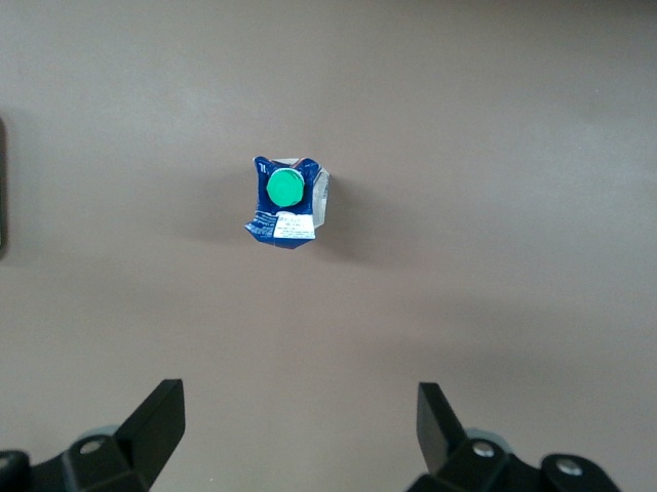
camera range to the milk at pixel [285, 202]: 34.7cm
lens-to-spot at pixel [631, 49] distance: 50.3cm
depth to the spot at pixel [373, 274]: 55.6cm
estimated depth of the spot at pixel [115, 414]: 59.7cm
